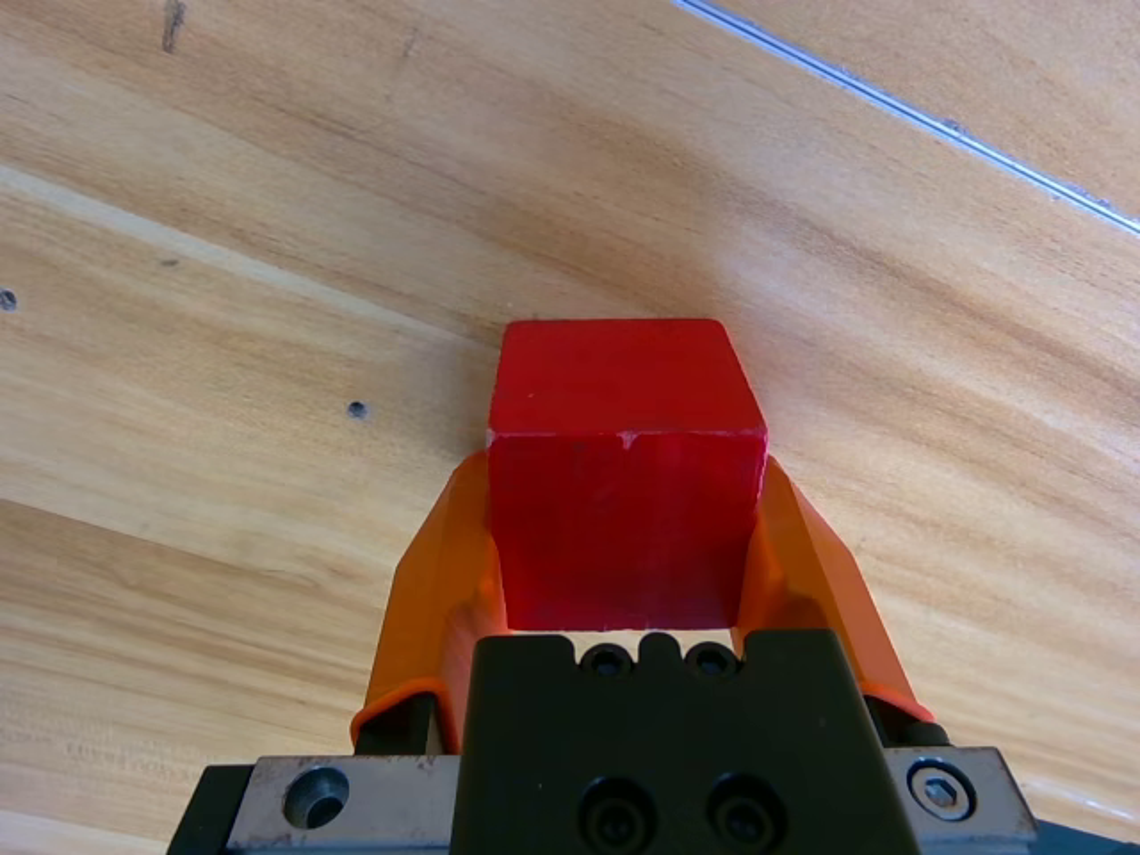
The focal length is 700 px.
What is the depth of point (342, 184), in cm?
11.9
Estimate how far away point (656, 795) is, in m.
0.063
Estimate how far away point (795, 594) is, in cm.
9.8
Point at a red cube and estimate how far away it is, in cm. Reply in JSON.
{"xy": [627, 437], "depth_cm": 10.0}
